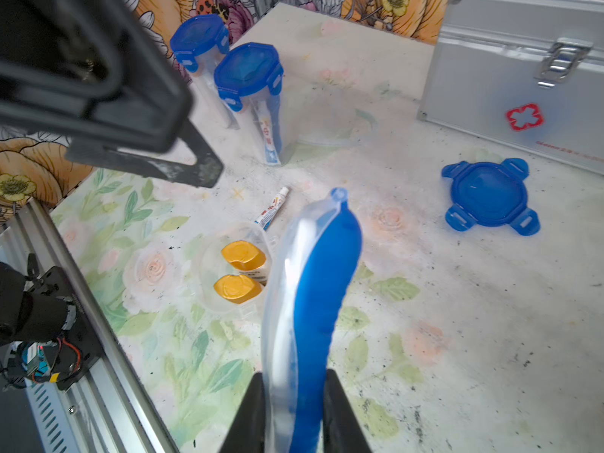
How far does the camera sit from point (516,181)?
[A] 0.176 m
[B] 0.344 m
B
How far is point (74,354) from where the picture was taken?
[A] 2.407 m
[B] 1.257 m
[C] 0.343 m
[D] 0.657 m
C
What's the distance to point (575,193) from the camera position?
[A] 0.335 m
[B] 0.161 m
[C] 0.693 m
A
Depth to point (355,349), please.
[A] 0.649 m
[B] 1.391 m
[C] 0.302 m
C
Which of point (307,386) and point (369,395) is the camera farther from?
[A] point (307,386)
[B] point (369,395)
B
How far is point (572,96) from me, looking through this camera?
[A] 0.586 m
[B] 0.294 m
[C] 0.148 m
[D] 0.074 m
B
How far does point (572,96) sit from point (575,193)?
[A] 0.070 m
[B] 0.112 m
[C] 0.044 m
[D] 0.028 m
B
